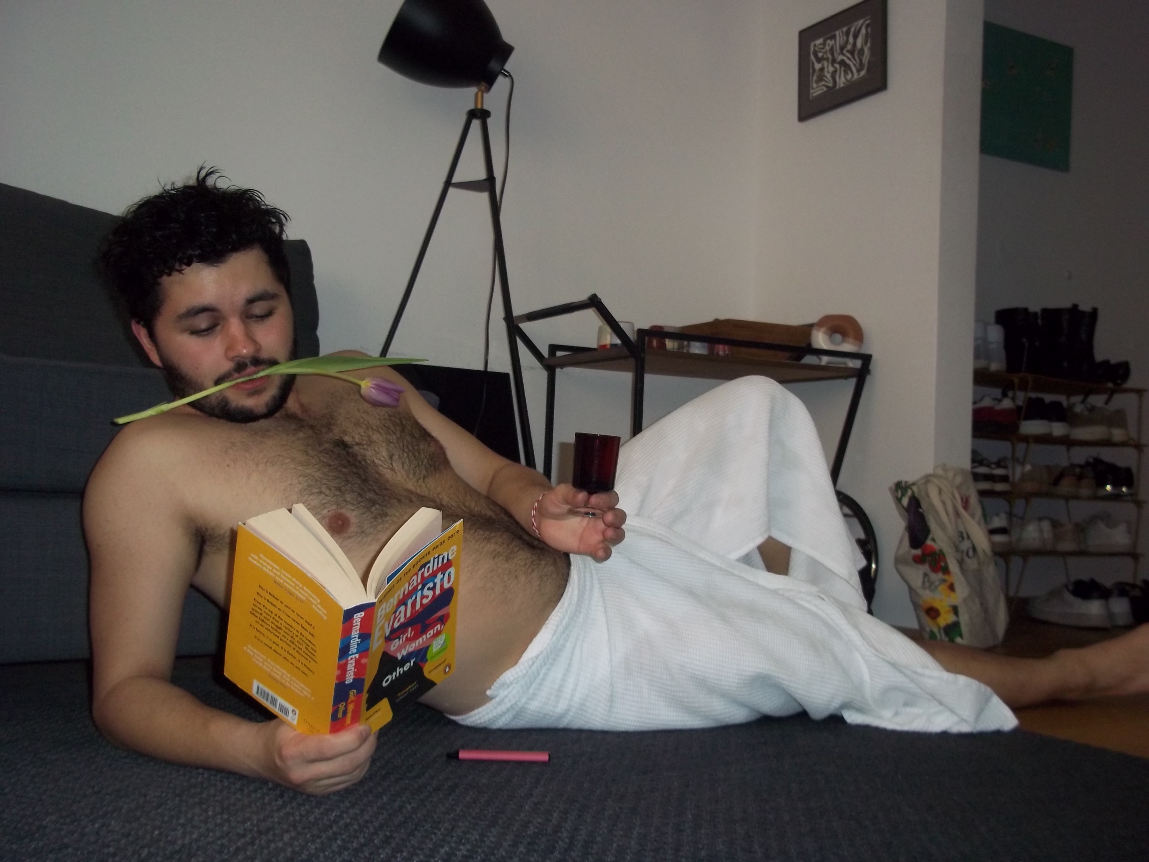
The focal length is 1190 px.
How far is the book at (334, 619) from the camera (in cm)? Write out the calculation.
Edges: (228, 618), (456, 618)
Real span parallel to the image plane: about 20.5 cm
Apparent span = 456 - 228 = 228 px
Distance = focal length * real span / apparent span = 1190 * 20.5 / 228 = 107.0 cm
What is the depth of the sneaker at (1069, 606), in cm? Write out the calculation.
Edges: (1028, 605), (1108, 605)
Real span parallel to the image plane: about 20.8 cm
Apparent span = 1108 - 1028 = 80 px
Distance = focal length * real span / apparent span = 1190 * 20.8 / 80 = 309.4 cm
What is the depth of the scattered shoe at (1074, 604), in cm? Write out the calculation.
Edges: (1027, 605), (1108, 606)
Real span parallel to the image plane: about 20.9 cm
Apparent span = sqrt((1108 - 1027)^2 + (606 - 605)^2) = 81 px
Distance = focal length * real span / apparent span = 1190 * 20.9 / 81 = 307.0 cm
